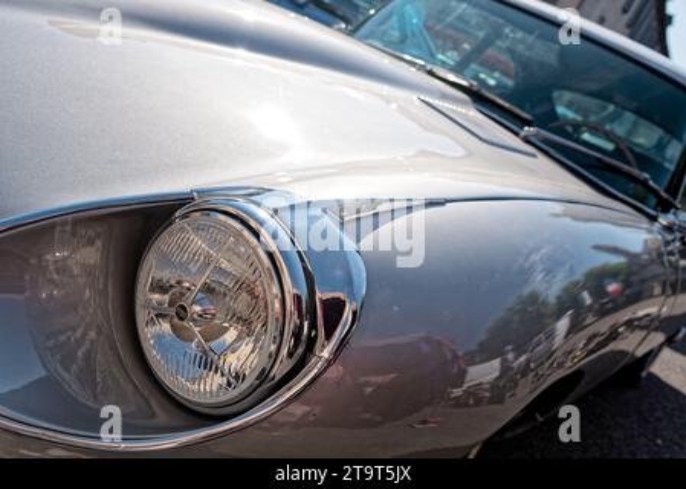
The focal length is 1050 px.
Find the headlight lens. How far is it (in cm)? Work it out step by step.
Pixel: (210, 309)
Endpoints: (200, 211), (216, 407)
Apparent size = sqrt((216 - 200)^2 + (407 - 211)^2) = 197 px
Actual size: about 17.1 cm
Depth = focal length * actual size / apparent size = 1050 * 17.1 / 197 = 91.1 cm
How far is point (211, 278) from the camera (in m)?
0.912
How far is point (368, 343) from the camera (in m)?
0.933
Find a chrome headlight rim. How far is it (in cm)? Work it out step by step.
Pixel: (284, 298)
Endpoints: (251, 202), (257, 404)
Apparent size = sqrt((257 - 251)^2 + (404 - 202)^2) = 202 px
Actual size: about 17.2 cm
Depth = focal length * actual size / apparent size = 1050 * 17.2 / 202 = 89.4 cm
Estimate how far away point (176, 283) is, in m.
0.927
